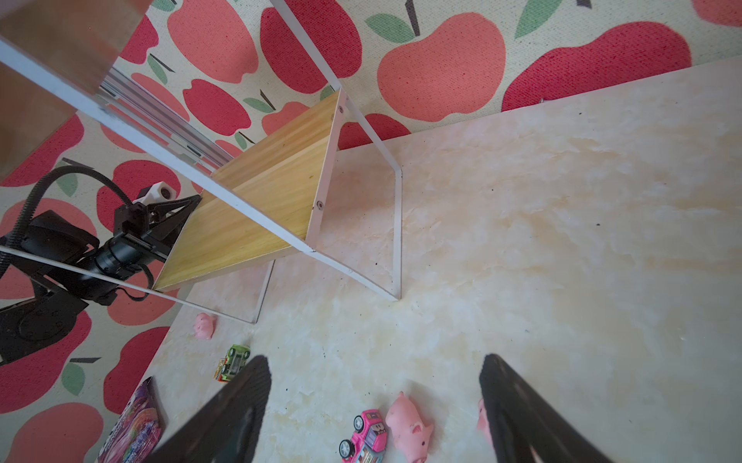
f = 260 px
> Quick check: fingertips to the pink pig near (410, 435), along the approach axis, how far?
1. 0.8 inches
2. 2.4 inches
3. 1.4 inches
2
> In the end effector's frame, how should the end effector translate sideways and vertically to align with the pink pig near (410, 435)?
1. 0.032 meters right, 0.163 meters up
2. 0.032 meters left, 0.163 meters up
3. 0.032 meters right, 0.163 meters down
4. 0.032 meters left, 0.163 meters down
3
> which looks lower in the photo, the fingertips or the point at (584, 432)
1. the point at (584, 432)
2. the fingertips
1
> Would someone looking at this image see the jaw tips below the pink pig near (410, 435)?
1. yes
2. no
2
